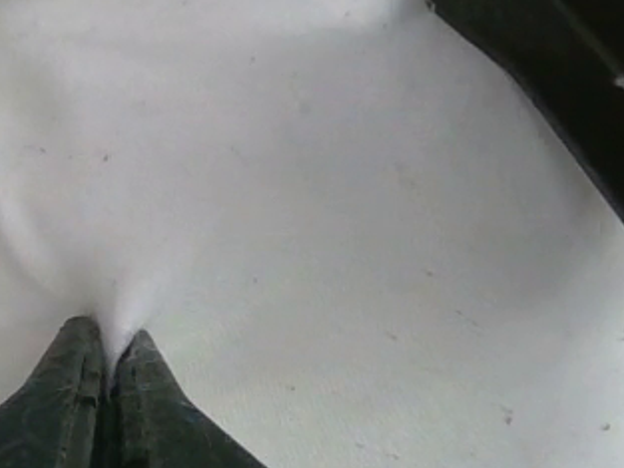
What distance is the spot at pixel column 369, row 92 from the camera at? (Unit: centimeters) Approximately 17.9 cm
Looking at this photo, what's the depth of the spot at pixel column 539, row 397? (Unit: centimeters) Approximately 17.3 cm
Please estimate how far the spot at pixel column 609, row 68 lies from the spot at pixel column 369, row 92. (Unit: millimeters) Approximately 42 mm
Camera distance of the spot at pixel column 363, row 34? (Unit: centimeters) Approximately 18.4 cm
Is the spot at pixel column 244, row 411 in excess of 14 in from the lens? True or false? False
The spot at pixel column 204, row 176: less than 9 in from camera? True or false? True
